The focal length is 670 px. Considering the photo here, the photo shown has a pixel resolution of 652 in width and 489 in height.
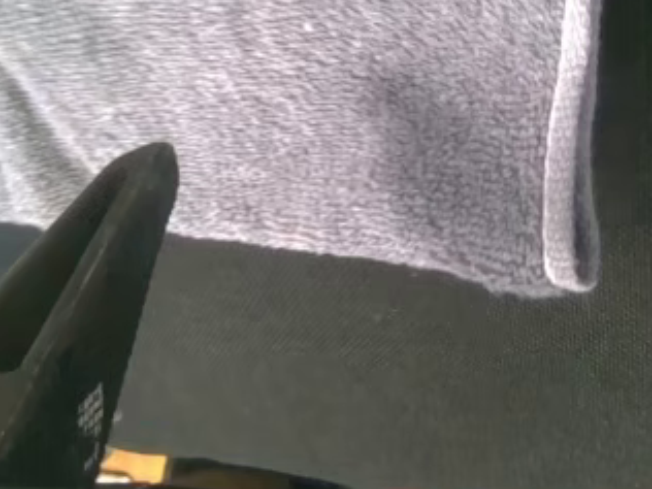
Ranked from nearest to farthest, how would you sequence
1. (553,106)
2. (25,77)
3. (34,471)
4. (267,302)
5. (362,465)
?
(34,471)
(553,106)
(25,77)
(267,302)
(362,465)

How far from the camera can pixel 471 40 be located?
0.493ft

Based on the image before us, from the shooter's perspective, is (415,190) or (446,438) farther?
(446,438)

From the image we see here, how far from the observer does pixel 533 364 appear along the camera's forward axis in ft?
0.69

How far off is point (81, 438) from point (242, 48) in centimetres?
11.3

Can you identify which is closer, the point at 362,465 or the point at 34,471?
the point at 34,471

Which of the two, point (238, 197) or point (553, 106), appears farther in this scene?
point (238, 197)

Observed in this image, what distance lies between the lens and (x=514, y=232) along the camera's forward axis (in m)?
0.18

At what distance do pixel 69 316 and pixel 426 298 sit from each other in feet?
0.45

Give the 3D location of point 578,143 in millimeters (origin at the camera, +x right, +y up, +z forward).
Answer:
(59, 24, 153)

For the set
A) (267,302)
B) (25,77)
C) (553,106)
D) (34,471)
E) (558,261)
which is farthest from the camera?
(267,302)

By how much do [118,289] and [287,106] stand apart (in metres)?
0.09

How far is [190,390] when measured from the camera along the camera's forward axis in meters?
0.30

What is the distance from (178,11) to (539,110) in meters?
0.10

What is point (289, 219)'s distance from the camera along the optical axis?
0.20m

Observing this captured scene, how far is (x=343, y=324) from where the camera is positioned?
0.23 meters

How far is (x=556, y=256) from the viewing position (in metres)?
0.17

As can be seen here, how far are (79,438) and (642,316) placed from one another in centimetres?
15.4

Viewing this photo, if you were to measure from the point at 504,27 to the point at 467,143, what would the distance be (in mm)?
32

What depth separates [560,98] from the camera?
0.489 ft

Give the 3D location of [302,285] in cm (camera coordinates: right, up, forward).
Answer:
(-0.8, -1.4, 22.9)

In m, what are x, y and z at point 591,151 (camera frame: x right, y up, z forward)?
(0.064, 0.022, 0.157)

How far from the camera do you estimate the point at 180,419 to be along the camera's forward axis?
1.032 feet
